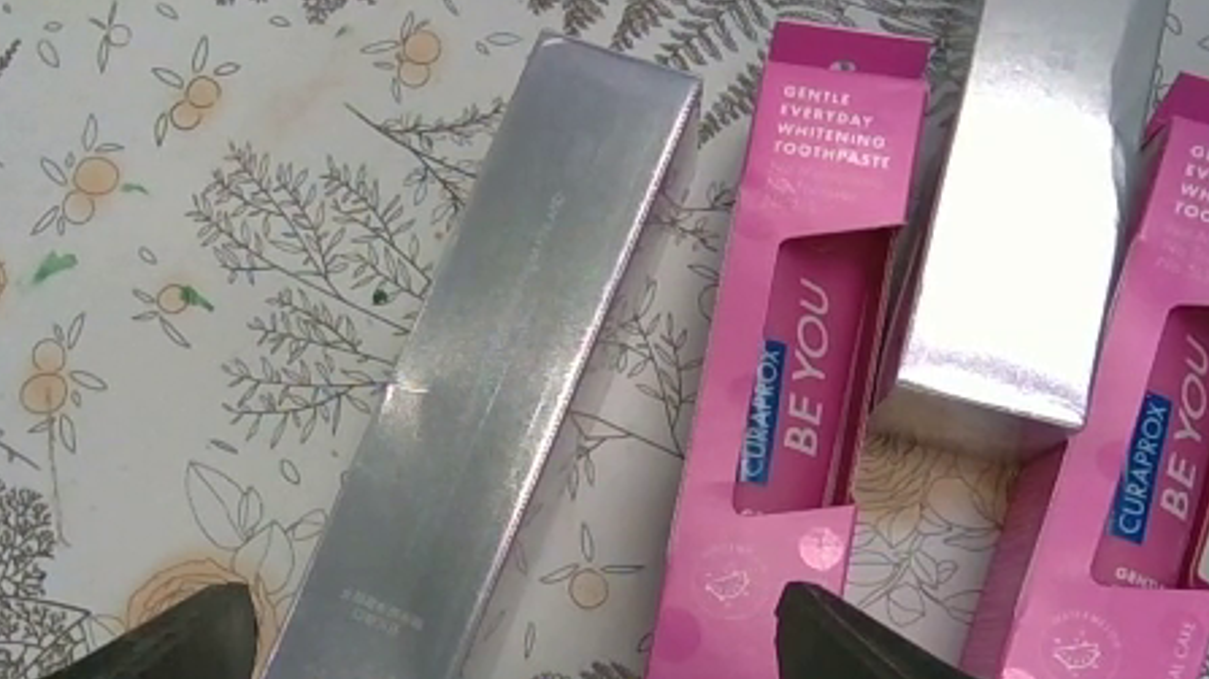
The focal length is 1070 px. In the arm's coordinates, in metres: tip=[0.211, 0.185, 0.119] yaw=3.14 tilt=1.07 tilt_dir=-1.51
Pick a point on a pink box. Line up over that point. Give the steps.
Pink box: at (785, 385)
Where the gripper would land: (567, 639)
Offset right in the image: about 0.050 m
Offset up in the image: about 0.053 m
Image right, in the arm's axes = (cos(yaw), sin(yaw)) = (cos(3.14), sin(3.14)) = (-1.000, 0.002)
Image up, in the arm's axes = (-sin(yaw), cos(yaw)) = (-0.002, -1.000)
Move = offset right * image right + offset up * image up = 0.050 * (-1.000, 0.002) + 0.053 * (-0.002, -1.000) = (-0.050, -0.053) m
Goal = tip + move = (0.211, 0.185) + (-0.050, -0.053) = (0.161, 0.132) m
Distance to move = sqrt((-0.050)^2 + (-0.053)^2) = 0.073 m
Lined up already (within 0.02 m)? 0.073 >= 0.02, so no
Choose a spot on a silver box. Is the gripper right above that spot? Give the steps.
Silver box: at (996, 344)
Where the gripper would land: (567, 639)
Offset right in the image: about 0.090 m
Offset up in the image: about 0.057 m
Image right, in the arm's axes = (cos(yaw), sin(yaw)) = (cos(3.14), sin(3.14)) = (-1.000, 0.002)
Image up, in the arm's axes = (-sin(yaw), cos(yaw)) = (-0.002, -1.000)
Move = offset right * image right + offset up * image up = 0.090 * (-1.000, 0.002) + 0.057 * (-0.002, -1.000) = (-0.090, -0.057) m
Goal = tip + move = (0.211, 0.185) + (-0.090, -0.057) = (0.121, 0.128) m
Distance to move = sqrt((-0.090)^2 + (-0.057)^2) = 0.107 m
Lined up (within 0.02 m)? 0.107 >= 0.02, so no
